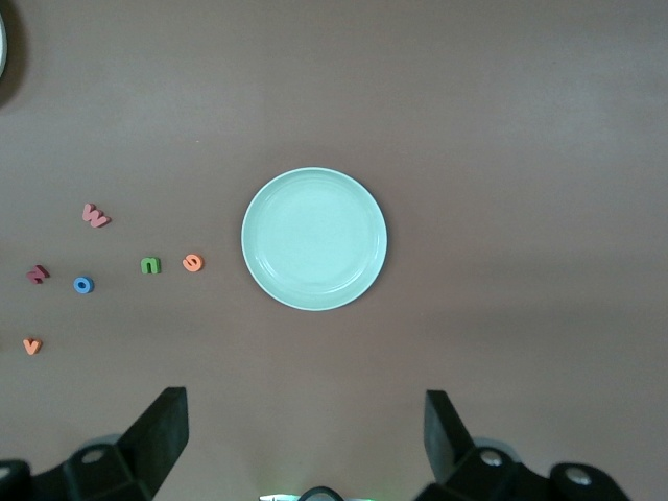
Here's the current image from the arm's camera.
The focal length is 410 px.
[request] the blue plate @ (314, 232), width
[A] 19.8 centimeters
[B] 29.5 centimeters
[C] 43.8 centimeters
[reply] [A] 19.8 centimeters
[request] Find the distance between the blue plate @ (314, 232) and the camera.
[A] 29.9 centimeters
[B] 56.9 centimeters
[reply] [B] 56.9 centimeters
